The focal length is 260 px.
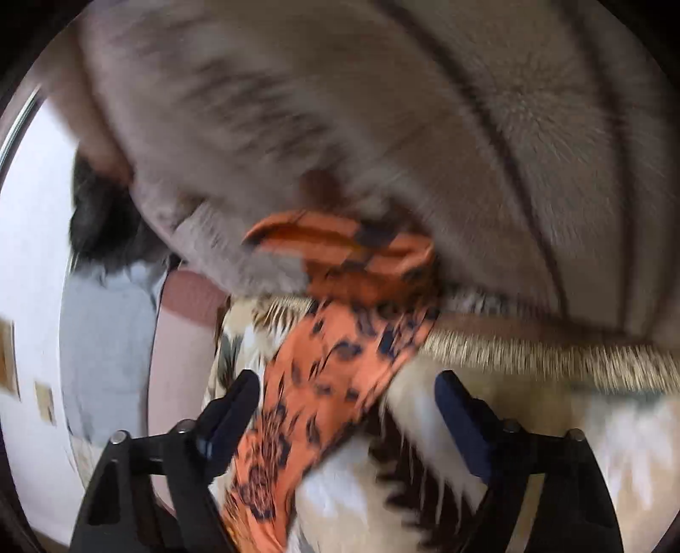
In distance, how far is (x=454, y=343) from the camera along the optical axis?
11.9 cm

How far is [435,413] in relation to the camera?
0.386ft

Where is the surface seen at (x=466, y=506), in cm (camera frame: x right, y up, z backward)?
(5.9, -10.0, -8.6)

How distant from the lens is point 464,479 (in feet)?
0.30

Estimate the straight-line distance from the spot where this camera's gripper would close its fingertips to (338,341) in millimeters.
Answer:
50

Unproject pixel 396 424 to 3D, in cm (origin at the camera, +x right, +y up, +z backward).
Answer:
(3.0, -7.1, -13.4)

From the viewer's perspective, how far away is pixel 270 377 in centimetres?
22.8

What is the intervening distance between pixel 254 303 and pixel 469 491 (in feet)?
1.05

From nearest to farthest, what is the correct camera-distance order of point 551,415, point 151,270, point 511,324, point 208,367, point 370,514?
point 551,415 < point 511,324 < point 370,514 < point 208,367 < point 151,270

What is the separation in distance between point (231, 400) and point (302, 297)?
0.531 feet

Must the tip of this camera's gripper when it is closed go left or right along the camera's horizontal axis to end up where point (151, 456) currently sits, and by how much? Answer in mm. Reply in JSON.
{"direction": "left", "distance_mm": 64}

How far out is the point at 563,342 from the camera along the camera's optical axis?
76 mm

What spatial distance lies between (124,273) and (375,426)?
717mm

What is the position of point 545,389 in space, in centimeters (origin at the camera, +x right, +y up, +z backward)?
(8.1, -3.7, -7.8)

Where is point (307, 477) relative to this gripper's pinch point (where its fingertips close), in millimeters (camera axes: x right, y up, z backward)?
(-28, -94, -28)

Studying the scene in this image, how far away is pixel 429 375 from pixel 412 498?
0.238 ft

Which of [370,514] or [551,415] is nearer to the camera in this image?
[551,415]

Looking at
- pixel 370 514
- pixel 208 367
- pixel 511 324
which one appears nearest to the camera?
pixel 511 324

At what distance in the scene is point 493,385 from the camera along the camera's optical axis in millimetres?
98

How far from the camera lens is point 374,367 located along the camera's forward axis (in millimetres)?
151

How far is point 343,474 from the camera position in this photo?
150 millimetres

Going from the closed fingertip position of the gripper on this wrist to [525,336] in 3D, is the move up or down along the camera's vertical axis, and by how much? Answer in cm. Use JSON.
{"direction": "up", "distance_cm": 2.1}

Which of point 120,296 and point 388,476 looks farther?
point 120,296

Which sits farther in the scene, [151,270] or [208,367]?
[151,270]

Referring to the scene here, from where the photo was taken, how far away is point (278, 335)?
0.841ft

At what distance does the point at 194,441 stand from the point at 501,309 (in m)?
0.13

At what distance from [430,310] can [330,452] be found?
0.12 metres
